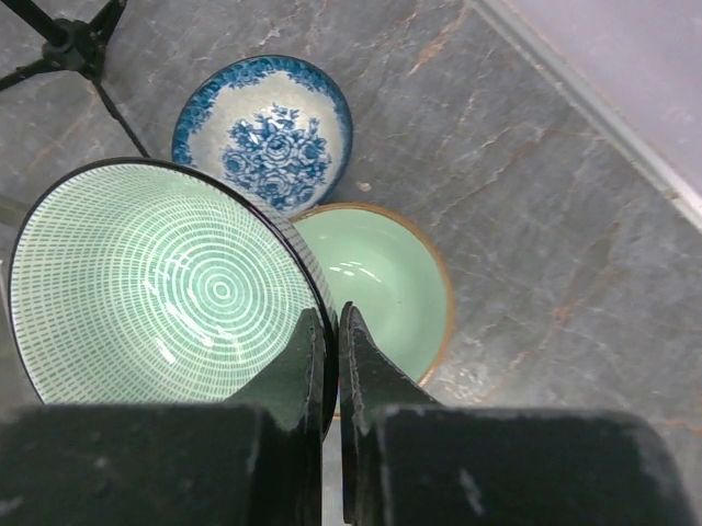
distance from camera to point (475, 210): 32.7 centimeters
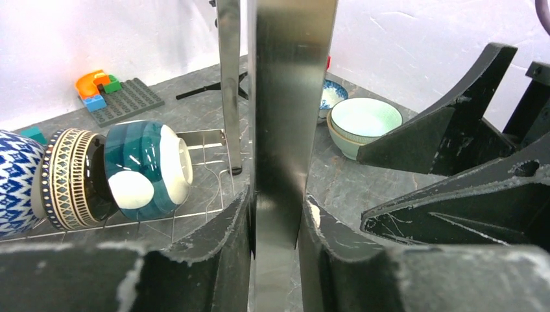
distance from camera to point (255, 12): 6.4 centimeters
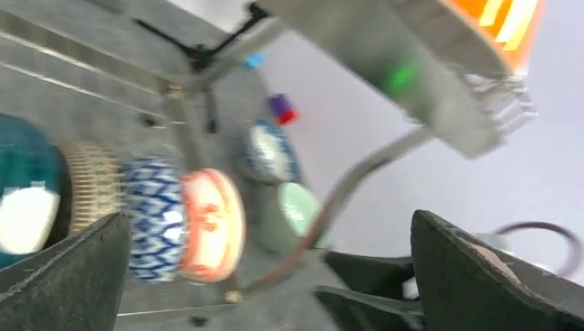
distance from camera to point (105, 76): 60.7 centimeters
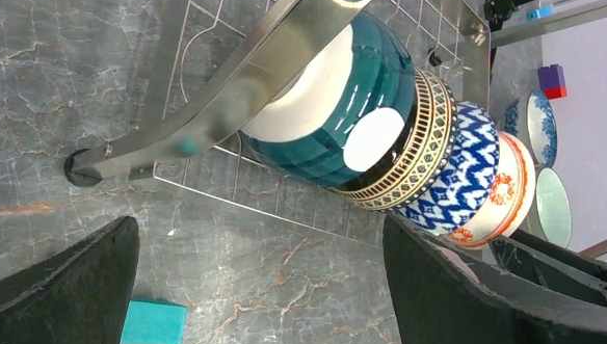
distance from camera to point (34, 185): 24.4 centimeters
